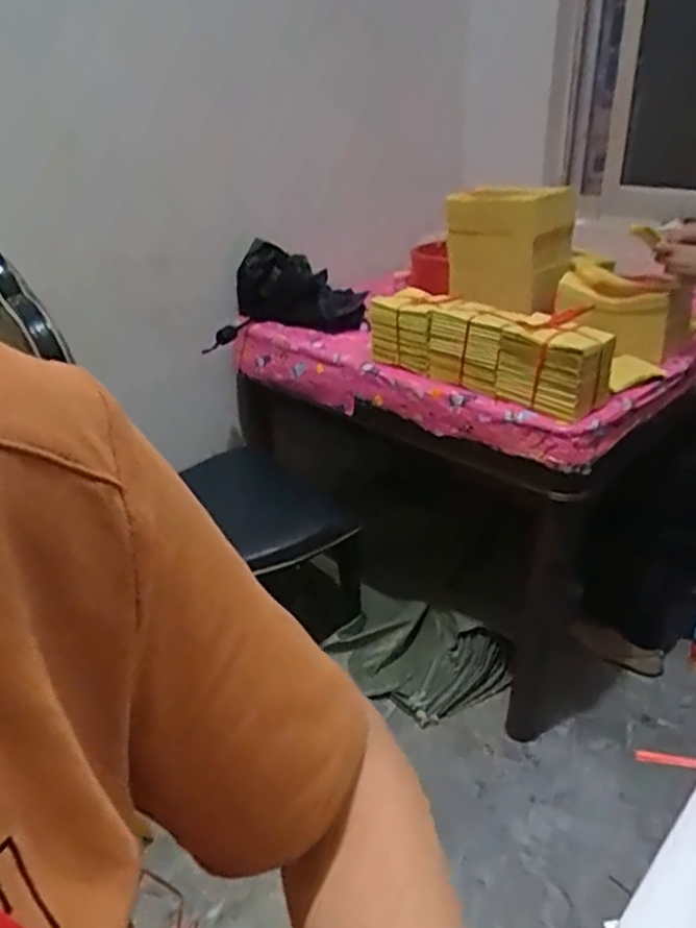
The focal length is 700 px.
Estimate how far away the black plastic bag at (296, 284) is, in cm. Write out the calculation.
Opposite edges: (237, 271), (363, 320)
Physical size ≈ 33.3 cm
Size in pixels = sqrt((363 - 237)^2 + (320 - 271)^2) = 135 px
Distance from the camera = focal length * physical size / size in pixels = 700 * 33.3 / 135 = 172.7 cm
